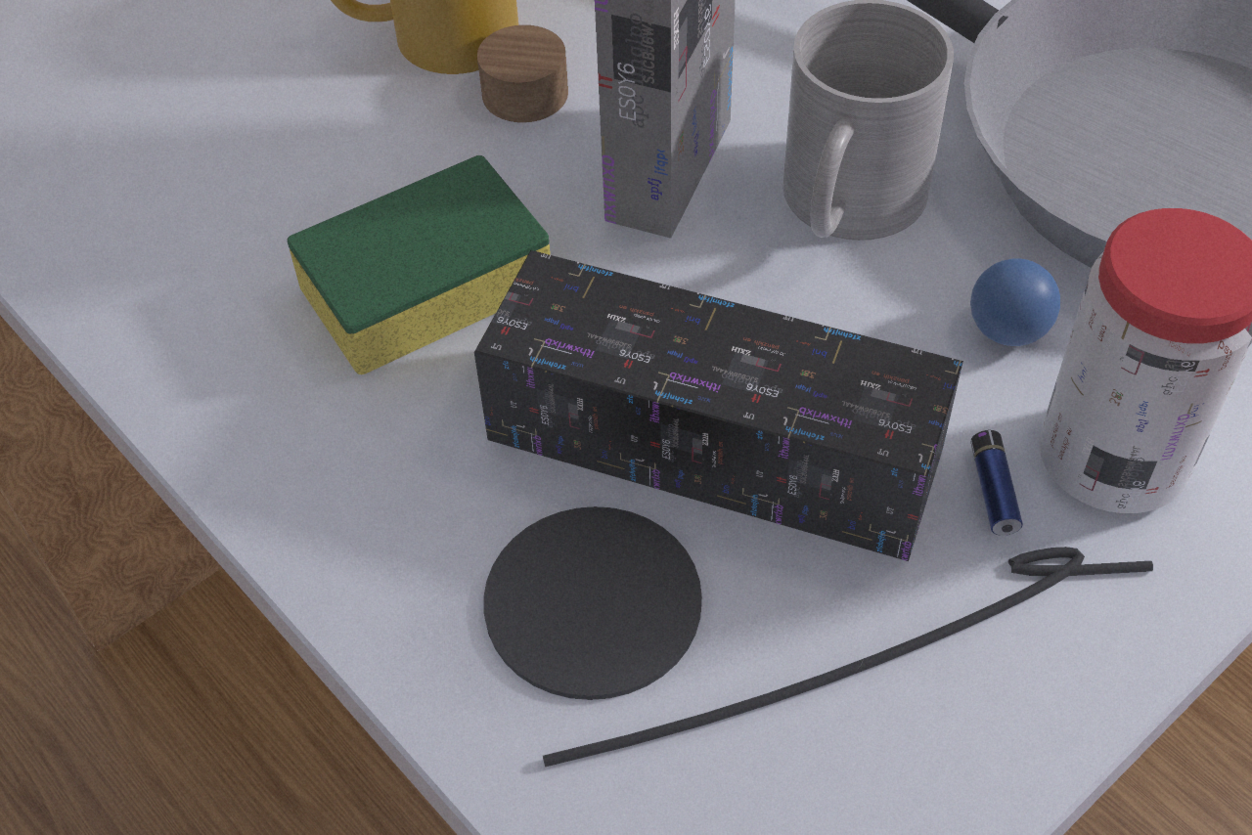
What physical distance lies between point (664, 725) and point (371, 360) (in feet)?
0.792

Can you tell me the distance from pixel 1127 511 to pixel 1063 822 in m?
0.151

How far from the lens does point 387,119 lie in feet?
2.919

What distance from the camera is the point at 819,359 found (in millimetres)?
688

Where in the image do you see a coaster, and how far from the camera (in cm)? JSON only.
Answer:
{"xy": [593, 602], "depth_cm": 68.8}

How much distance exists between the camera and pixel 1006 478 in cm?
71.2

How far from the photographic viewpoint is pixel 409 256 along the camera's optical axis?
0.772 meters

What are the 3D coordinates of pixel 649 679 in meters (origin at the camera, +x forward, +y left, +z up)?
(0.665, -0.010, -0.111)

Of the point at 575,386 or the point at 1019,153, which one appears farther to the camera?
the point at 1019,153

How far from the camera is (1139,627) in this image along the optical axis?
0.679 metres

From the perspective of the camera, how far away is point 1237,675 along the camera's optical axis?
1574 millimetres

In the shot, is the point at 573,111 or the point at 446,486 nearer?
the point at 446,486

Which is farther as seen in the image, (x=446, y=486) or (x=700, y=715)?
(x=446, y=486)

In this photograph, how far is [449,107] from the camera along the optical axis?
895mm

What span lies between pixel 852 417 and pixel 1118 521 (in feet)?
0.470

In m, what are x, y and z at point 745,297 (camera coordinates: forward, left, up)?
(0.801, -0.061, 0.061)

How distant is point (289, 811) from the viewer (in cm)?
150.9

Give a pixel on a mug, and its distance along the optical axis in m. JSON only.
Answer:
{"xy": [865, 130], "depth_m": 0.764}

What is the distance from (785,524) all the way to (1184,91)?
376 millimetres
